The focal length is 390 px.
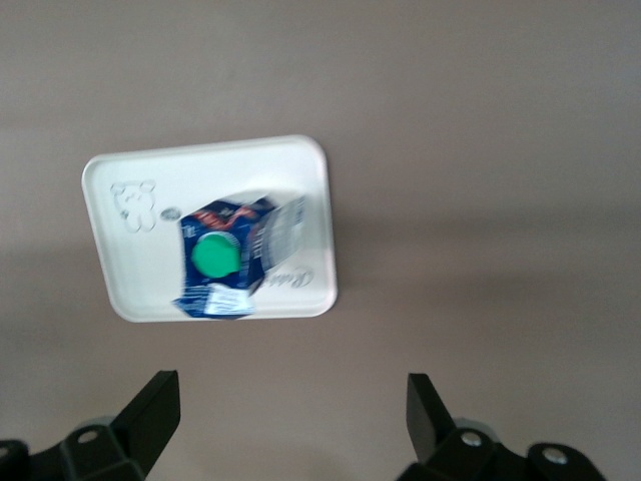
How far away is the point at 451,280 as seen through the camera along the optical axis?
465 mm

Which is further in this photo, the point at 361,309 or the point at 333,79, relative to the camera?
the point at 361,309

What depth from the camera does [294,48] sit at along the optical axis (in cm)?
42.0

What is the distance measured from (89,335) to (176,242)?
20.7 centimetres

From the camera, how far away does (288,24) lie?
41.5cm

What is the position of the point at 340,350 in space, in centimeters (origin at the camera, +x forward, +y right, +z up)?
(50.8, 2.2, -14.2)

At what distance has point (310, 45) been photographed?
0.417 meters

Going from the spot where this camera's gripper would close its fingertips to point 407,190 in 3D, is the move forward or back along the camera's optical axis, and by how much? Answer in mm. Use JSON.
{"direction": "forward", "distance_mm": 281}

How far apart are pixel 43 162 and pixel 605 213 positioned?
0.679 metres

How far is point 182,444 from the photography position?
58.2 cm

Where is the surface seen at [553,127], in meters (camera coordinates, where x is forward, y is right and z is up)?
(0.407, 0.244, 0.121)

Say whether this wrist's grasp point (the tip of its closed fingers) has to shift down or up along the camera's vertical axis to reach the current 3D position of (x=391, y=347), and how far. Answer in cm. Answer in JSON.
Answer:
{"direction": "down", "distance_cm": 7.6}

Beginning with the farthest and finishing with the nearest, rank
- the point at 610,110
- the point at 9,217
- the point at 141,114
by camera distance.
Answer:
the point at 9,217, the point at 141,114, the point at 610,110

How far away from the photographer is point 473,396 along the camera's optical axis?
1.645 ft

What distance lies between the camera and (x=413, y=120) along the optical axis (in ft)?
1.391

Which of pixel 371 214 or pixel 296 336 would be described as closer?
pixel 371 214

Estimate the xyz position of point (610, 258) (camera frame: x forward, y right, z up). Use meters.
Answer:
(0.434, 0.325, -0.018)

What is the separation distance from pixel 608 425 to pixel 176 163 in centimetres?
63.2

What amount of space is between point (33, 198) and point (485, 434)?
59.9 cm

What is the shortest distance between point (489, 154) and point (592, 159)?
0.351ft

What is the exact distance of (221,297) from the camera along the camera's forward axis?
0.353 metres

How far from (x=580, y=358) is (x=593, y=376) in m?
0.030

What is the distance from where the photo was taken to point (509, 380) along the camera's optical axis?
1.603ft

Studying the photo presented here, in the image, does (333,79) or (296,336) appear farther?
(296,336)

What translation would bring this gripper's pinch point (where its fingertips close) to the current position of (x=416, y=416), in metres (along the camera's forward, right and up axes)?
(-0.030, 0.043, -0.001)

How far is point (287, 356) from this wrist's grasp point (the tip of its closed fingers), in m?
0.370

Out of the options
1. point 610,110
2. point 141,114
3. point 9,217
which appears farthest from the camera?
point 9,217
